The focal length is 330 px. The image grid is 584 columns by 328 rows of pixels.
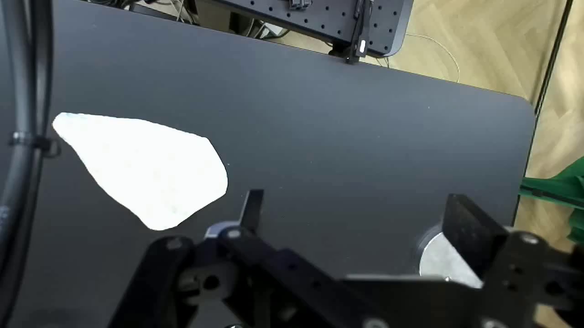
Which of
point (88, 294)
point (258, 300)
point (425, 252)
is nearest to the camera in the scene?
point (258, 300)

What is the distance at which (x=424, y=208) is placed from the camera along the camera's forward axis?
0.665 meters

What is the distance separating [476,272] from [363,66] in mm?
516

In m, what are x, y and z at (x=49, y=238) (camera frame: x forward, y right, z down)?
(0.520, -0.378, 0.113)

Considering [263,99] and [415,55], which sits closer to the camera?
[263,99]

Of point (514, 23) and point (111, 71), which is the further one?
point (514, 23)

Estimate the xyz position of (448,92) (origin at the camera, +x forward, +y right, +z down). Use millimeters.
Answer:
(643, 297, -141)

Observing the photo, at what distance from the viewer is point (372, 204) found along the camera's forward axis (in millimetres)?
637

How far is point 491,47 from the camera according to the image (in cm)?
174.5

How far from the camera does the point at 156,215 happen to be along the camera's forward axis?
55.1cm

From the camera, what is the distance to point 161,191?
547mm

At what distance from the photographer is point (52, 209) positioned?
0.515 meters

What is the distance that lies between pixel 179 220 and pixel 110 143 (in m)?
0.162

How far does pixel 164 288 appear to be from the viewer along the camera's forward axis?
0.087m

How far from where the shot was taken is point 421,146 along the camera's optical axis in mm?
645

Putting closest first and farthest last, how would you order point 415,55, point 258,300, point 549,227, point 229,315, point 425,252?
1. point 258,300
2. point 229,315
3. point 425,252
4. point 415,55
5. point 549,227

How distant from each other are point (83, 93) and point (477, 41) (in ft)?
6.021

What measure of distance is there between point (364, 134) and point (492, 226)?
0.497m

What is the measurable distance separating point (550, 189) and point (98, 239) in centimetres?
182.3

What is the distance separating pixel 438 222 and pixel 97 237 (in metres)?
0.622

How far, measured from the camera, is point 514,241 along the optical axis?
0.114 m

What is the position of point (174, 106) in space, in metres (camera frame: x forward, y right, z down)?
(0.533, -0.189, -0.095)

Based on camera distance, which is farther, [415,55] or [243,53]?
[415,55]
